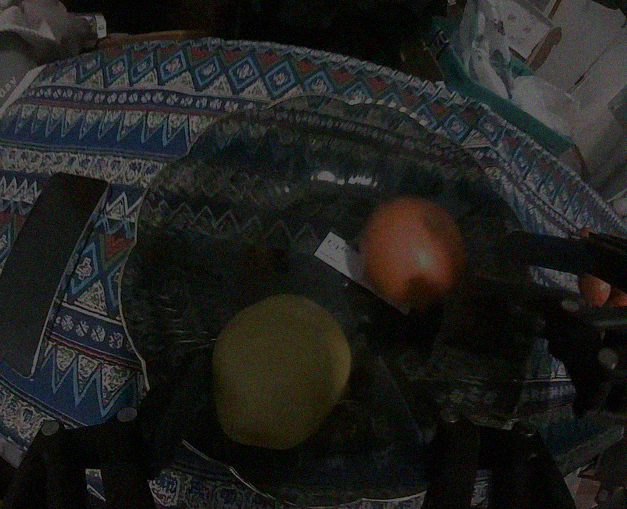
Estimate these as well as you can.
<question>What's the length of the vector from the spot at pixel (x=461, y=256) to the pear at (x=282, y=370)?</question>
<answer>11.1 cm</answer>
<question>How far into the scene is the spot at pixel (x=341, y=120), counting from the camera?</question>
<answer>18.8 cm</answer>
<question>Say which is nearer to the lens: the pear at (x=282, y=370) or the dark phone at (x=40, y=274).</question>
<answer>The pear</answer>
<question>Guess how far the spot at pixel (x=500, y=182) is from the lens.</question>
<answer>21.1 cm</answer>
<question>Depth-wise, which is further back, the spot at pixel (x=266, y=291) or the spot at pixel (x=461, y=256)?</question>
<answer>The spot at pixel (x=266, y=291)</answer>
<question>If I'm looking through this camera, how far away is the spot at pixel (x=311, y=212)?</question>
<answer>19.6 cm</answer>
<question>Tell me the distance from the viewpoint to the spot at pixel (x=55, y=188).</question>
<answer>15.9 cm</answer>
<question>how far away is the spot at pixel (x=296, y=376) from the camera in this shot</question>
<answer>10.0 cm</answer>
